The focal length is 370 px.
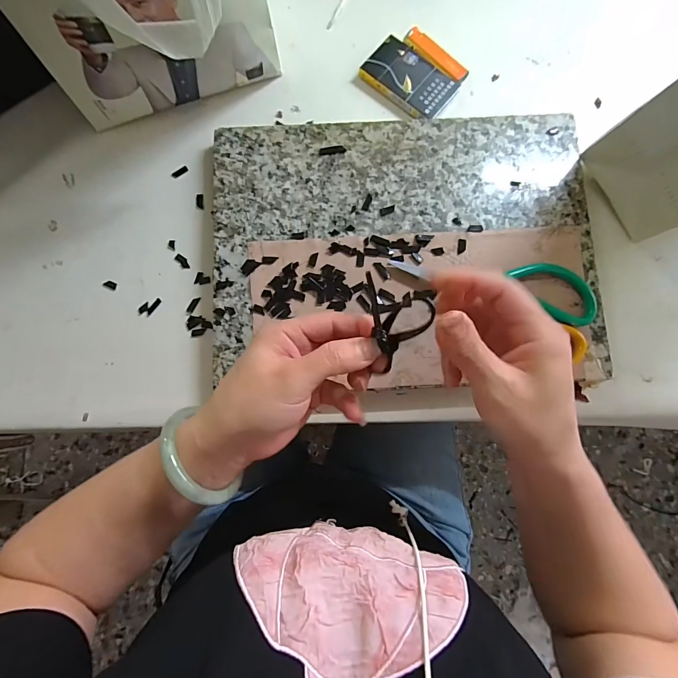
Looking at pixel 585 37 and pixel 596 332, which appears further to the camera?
pixel 585 37

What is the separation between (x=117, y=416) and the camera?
0.368 metres

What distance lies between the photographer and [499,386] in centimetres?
20.8

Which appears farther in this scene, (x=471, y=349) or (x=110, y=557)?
(x=110, y=557)

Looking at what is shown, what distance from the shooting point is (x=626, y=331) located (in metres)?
0.384

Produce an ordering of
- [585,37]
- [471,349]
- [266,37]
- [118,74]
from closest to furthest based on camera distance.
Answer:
[471,349] < [118,74] < [266,37] < [585,37]

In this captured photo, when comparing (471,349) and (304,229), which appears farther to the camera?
(304,229)

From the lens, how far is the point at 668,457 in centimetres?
102.9

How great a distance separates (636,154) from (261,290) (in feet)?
1.206

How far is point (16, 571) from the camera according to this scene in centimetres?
24.2

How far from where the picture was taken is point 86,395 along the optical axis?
37.3cm

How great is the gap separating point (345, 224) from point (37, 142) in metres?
0.347

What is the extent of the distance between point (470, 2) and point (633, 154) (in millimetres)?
266

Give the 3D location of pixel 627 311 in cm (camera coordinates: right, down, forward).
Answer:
(30.2, -2.8, 38.8)

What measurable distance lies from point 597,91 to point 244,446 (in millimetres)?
523

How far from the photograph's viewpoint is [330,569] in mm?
210

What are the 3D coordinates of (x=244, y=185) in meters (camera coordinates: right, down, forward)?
(-0.097, -0.156, 0.377)

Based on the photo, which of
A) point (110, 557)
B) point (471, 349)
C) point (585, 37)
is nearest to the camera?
point (471, 349)

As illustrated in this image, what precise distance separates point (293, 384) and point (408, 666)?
0.148 m

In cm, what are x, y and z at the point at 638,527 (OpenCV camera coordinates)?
(81.4, 51.2, 100.6)

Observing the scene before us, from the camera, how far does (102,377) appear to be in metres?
0.375

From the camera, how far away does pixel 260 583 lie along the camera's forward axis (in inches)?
7.77

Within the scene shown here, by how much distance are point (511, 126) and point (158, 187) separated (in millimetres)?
380
